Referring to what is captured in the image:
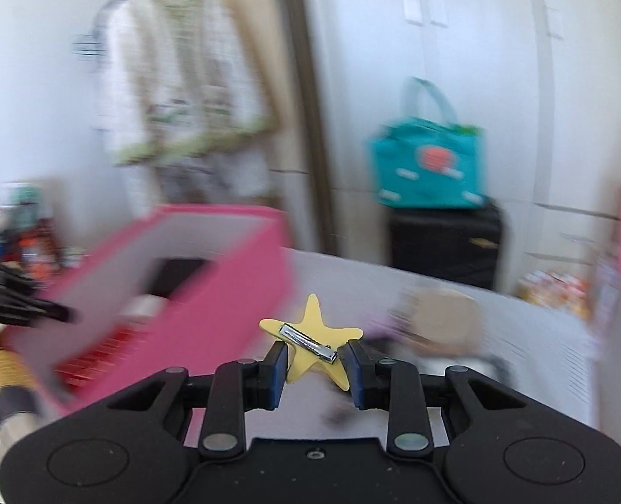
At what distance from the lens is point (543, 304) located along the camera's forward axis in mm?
870

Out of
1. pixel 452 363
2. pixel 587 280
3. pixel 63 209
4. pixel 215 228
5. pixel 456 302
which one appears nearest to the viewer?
pixel 452 363

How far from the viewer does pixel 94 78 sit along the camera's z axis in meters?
1.08

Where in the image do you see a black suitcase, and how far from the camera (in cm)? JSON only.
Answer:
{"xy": [446, 245], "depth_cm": 81.9}

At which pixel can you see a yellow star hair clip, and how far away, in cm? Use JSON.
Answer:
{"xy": [311, 326], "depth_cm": 13.9}

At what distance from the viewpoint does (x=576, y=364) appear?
0.23 meters

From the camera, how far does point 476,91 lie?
770 millimetres

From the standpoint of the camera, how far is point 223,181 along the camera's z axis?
1454 mm

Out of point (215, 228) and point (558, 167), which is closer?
point (215, 228)

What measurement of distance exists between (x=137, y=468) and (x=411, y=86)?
1021 millimetres

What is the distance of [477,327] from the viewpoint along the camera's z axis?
0.27 metres

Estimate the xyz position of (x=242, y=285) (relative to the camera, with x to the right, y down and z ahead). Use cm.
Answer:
(-6.3, 3.1, 29.3)

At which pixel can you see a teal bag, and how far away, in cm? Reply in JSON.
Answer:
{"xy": [426, 169], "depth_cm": 78.5}

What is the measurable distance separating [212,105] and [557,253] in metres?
1.28

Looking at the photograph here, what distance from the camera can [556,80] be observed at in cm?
63.3

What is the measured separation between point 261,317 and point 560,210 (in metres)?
1.02

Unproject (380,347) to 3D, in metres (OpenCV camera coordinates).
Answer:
(0.064, 0.088, 0.283)

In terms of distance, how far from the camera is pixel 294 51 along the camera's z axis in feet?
3.48

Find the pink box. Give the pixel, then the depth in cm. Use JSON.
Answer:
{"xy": [218, 295], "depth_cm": 26.5}

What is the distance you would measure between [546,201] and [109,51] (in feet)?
4.68

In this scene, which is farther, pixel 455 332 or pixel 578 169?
pixel 578 169
